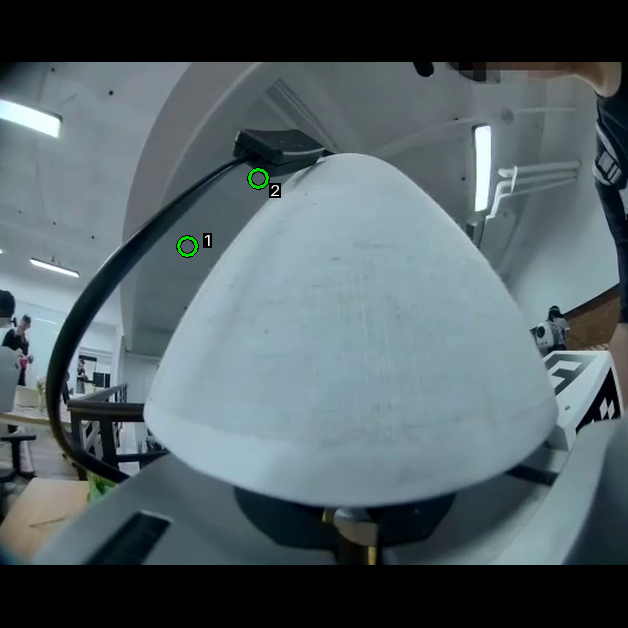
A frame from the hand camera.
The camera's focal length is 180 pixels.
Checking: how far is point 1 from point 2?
1.96 m

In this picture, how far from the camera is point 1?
3.17 m

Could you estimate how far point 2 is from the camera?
2.36 m

